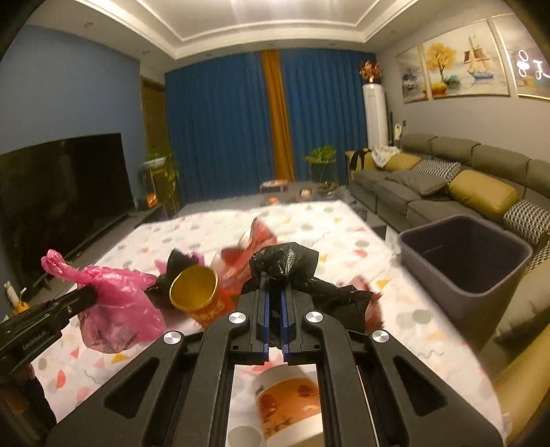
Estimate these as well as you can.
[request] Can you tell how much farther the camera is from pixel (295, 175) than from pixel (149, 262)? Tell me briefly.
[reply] Depth difference is 2.88 m.
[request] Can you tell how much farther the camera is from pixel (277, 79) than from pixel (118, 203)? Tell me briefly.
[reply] Depth difference is 1.13 m.
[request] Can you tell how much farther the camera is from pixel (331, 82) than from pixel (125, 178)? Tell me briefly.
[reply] Depth difference is 1.05 m.
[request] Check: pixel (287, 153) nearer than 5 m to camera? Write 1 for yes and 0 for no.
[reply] 1
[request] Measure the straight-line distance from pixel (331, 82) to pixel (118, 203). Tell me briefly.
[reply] 3.36 m or so.
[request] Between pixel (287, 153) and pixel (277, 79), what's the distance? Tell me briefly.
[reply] Around 1.25 m.
